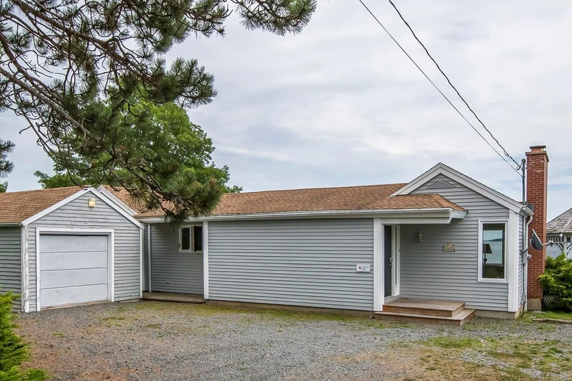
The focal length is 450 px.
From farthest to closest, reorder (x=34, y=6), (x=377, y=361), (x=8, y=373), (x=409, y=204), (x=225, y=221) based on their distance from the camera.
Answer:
(x=225, y=221) > (x=409, y=204) > (x=377, y=361) > (x=34, y=6) > (x=8, y=373)

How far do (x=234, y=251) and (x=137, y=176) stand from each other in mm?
7007

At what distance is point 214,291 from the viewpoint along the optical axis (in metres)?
11.9

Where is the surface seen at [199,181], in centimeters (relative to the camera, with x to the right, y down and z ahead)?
(-95, -10, 500)

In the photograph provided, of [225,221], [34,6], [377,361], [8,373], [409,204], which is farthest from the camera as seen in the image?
[225,221]

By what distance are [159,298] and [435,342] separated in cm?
817

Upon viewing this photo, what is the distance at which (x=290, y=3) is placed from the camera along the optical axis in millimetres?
4369

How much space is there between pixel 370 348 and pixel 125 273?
8.35 metres

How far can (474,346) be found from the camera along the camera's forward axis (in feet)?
23.4

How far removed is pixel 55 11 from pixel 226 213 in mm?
7160

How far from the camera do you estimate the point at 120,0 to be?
5445 millimetres

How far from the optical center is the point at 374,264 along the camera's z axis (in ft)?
32.7

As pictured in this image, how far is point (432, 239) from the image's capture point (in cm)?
1048

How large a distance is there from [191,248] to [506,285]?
8369mm

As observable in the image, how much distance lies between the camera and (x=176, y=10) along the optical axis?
4979mm

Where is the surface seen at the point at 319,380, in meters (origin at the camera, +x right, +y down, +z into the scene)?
(0.40, 2.28, 5.30)

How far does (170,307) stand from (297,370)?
6.57 meters

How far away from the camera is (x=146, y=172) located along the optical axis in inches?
200

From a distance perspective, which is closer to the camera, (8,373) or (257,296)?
(8,373)

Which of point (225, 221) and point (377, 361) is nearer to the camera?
point (377, 361)

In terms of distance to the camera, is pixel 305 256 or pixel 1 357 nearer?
pixel 1 357

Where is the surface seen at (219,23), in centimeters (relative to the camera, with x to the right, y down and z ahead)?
(-71, -178, 492)

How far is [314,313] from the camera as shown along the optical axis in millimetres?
10535
